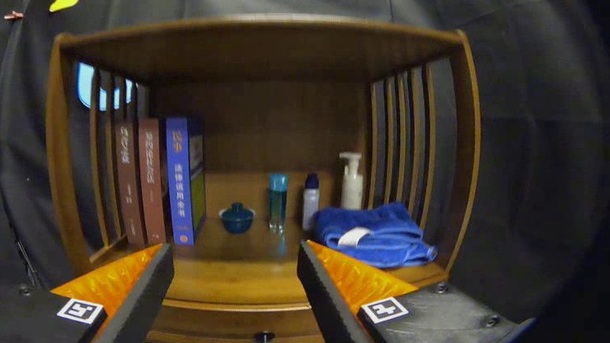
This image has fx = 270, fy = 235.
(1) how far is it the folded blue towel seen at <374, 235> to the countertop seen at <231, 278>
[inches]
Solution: About 9.4 in.
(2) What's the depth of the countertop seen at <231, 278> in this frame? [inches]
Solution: Depth: 14.5 in.
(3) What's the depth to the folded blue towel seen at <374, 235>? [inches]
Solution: It's 16.9 in away.
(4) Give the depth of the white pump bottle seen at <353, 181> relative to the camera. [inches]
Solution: About 24.2 in.
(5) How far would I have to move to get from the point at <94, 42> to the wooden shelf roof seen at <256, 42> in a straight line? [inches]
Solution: 8.8 in
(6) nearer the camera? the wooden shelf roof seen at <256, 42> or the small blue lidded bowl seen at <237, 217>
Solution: The nearer one is the wooden shelf roof.
